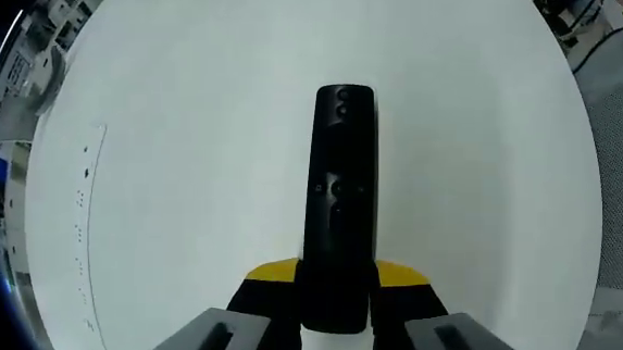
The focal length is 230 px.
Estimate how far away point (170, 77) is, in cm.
17.4
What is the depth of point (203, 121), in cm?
15.7
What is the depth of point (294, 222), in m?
0.135
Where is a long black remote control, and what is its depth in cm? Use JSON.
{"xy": [337, 269], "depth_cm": 10.2}
